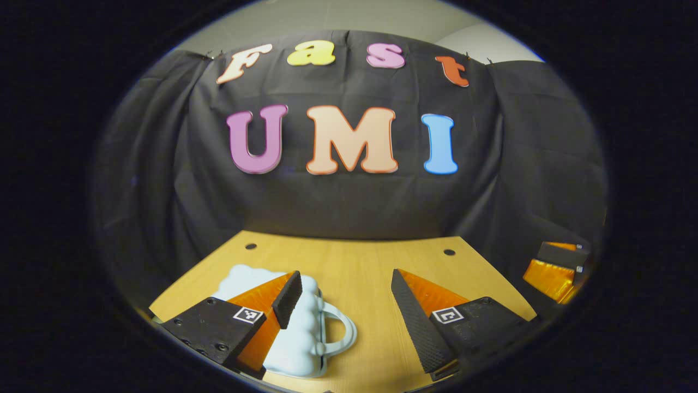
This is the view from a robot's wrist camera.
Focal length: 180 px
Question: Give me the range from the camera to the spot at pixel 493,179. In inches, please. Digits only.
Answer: 25.3

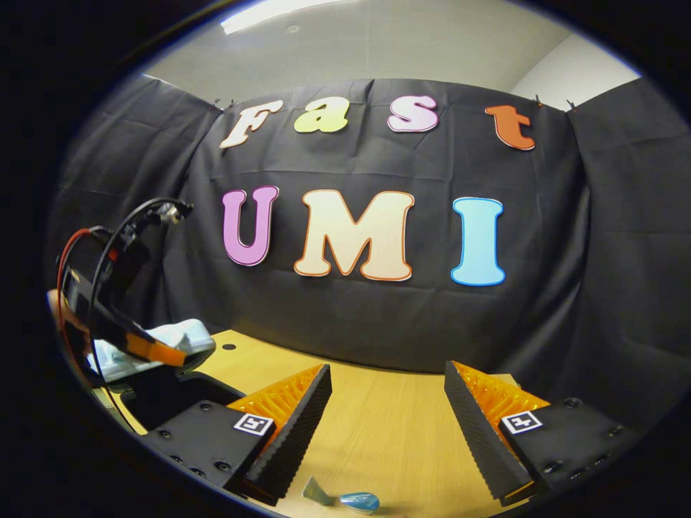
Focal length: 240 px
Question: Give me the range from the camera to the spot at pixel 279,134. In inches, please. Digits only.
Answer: 32.2

